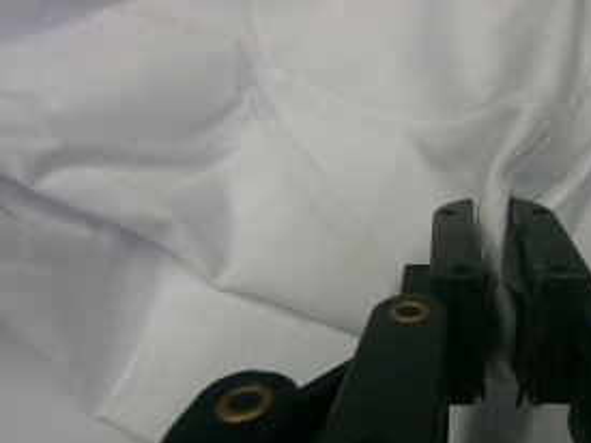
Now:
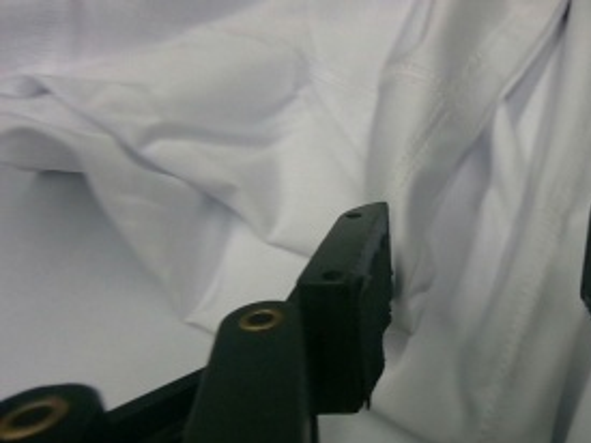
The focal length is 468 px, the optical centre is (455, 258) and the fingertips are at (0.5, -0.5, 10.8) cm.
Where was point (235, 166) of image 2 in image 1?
[165, 195]
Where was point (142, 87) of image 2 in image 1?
[31, 98]
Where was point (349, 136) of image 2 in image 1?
[307, 149]
